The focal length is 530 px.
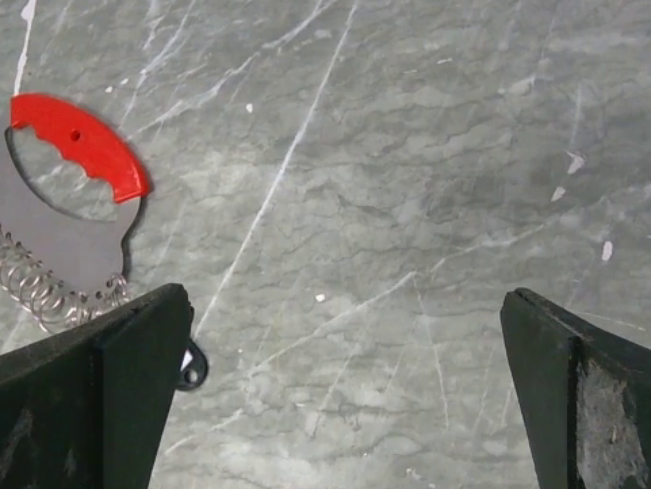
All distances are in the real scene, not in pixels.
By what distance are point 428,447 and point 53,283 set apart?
0.219 metres

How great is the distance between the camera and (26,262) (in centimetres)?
31.4

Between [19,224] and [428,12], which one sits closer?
[428,12]

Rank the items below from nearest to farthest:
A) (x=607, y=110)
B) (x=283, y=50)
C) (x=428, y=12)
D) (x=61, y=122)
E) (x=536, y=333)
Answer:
(x=536, y=333)
(x=607, y=110)
(x=428, y=12)
(x=283, y=50)
(x=61, y=122)

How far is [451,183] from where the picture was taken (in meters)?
0.241

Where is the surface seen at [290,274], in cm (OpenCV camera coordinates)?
(-1.7, 1.4, 26.0)

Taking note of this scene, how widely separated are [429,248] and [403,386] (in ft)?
0.205

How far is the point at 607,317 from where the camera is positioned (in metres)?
0.211

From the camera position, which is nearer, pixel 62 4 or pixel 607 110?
pixel 607 110

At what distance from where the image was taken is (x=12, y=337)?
30.9cm

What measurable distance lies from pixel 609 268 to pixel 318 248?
130 mm

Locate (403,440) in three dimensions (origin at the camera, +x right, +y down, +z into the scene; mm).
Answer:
(34, 85, 231)

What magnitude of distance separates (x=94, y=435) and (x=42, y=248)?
0.817 feet

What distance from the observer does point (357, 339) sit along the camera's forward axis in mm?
245

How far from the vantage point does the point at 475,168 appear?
0.782ft

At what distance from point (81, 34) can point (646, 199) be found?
0.323 metres

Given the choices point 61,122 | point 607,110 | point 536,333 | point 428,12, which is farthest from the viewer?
point 61,122

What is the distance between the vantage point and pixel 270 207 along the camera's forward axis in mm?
269

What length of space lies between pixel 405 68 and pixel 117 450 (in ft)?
0.699

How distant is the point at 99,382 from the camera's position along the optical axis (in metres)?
0.096

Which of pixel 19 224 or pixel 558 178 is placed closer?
pixel 558 178

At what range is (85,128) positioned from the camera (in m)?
0.310

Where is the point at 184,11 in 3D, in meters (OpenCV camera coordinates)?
(-0.080, -0.133, 0.306)
